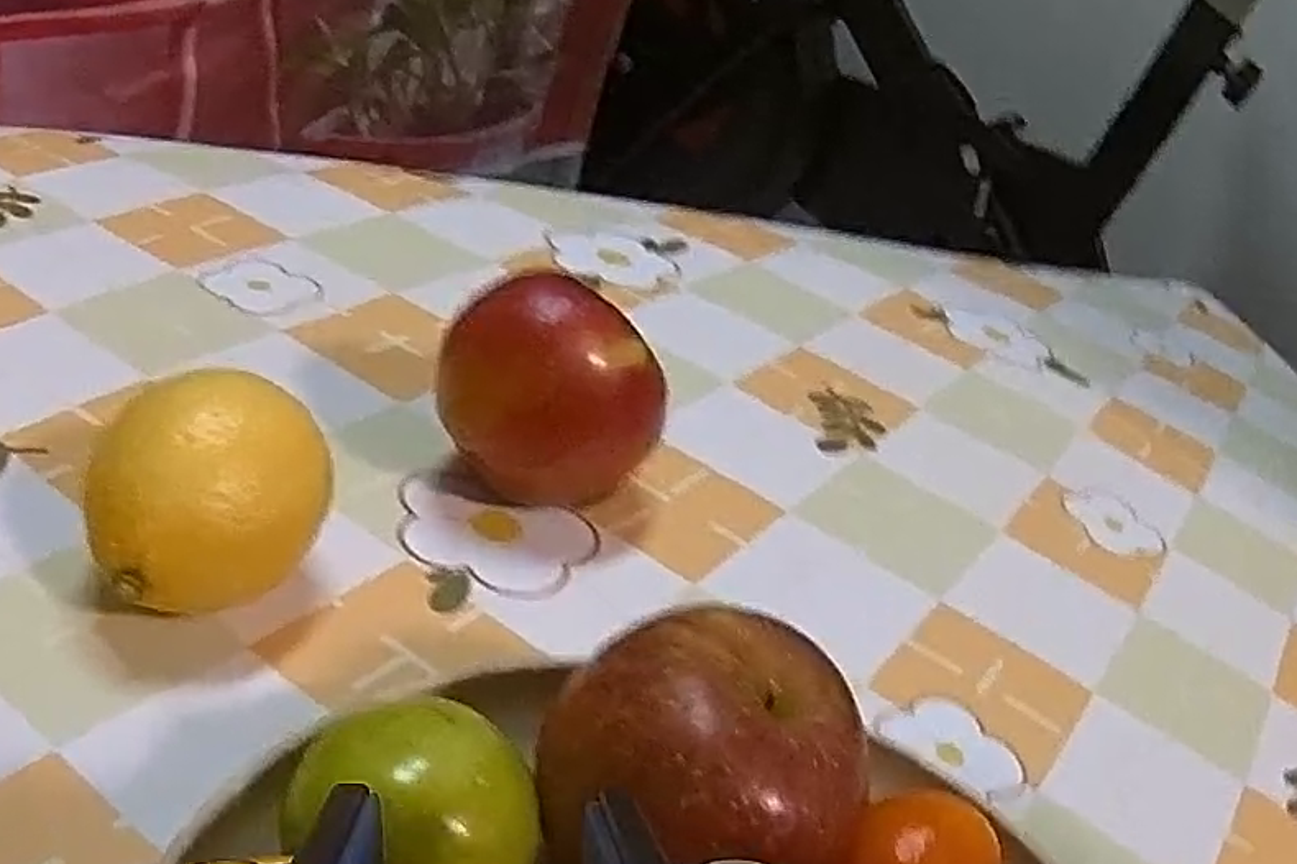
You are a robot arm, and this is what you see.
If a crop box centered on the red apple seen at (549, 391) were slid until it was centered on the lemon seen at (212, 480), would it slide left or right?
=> Left
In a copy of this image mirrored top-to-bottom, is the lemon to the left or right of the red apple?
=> Left
